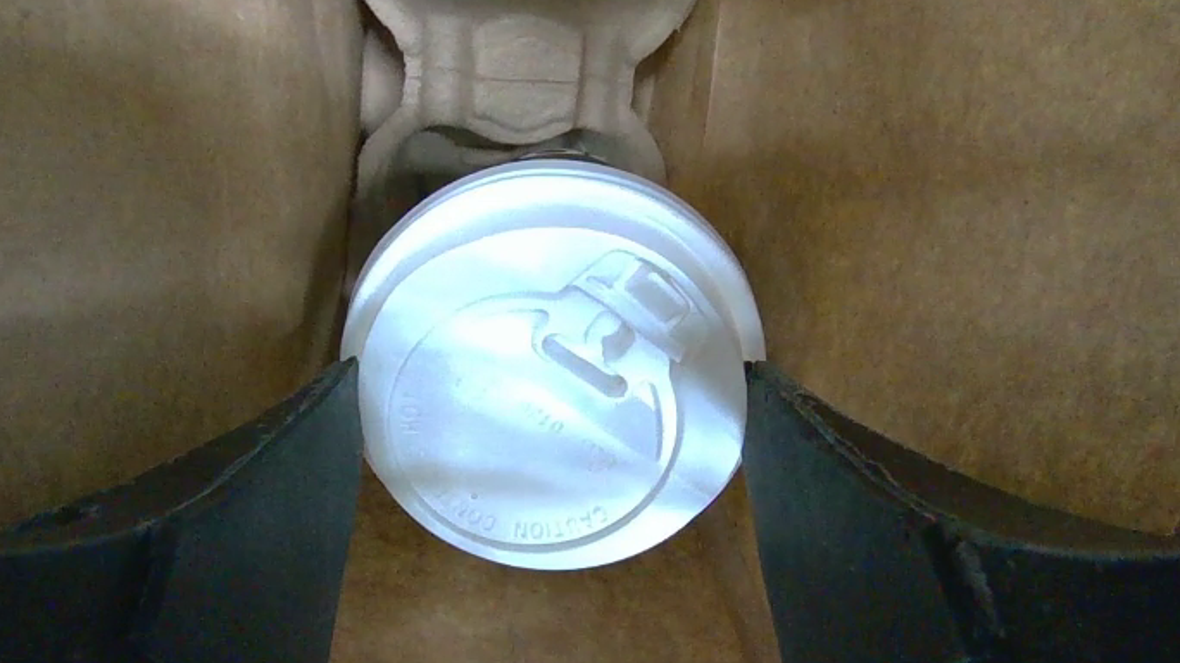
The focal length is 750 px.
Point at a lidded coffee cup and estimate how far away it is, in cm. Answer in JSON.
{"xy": [552, 378], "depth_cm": 14.4}
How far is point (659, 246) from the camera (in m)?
0.13
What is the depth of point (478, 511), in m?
0.15
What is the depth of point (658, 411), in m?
0.14
